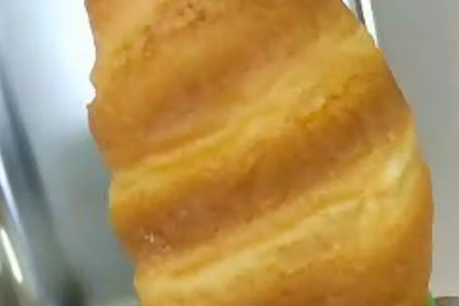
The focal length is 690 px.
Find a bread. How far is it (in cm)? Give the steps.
Pixel: (253, 123)
Opposite edges: (112, 214), (418, 145)
Span in pixels = sqrt((418 - 112)**2 + (214 - 145)**2) = 314 px
Actual span ~ 4.9 cm
Depth = focal length * actual span / span in pixels = 690 * 4.9 / 314 = 10.8 cm
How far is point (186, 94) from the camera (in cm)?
10.1
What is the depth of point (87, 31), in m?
0.201
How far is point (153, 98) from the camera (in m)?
0.102
